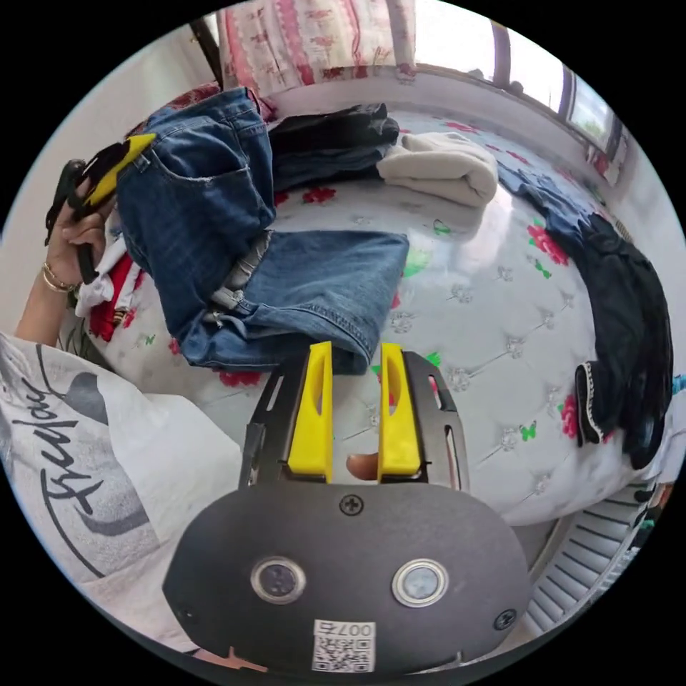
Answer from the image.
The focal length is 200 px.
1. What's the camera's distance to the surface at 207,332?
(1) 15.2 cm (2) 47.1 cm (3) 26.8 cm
(3)
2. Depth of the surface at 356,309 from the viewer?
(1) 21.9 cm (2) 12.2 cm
(1)
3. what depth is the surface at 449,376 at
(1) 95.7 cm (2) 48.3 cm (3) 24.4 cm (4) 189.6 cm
(3)
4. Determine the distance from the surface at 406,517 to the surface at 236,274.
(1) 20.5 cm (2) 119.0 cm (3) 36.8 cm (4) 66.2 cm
(3)
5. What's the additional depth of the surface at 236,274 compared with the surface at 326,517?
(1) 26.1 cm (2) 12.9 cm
(1)
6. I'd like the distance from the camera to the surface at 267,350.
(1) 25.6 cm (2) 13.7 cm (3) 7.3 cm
(1)
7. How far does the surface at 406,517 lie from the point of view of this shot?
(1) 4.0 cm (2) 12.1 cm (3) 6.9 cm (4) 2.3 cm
(1)
